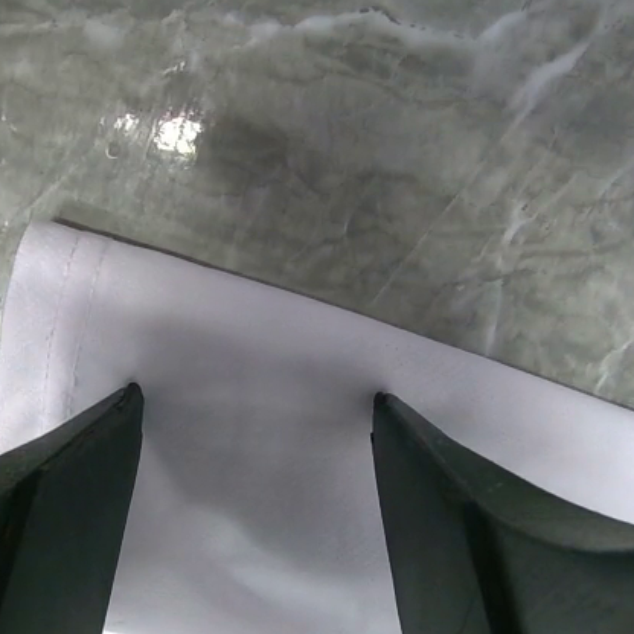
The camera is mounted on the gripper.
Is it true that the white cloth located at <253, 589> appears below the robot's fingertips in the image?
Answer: Yes
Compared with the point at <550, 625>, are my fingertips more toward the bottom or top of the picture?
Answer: Top
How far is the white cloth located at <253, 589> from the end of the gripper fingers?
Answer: About 2.2in
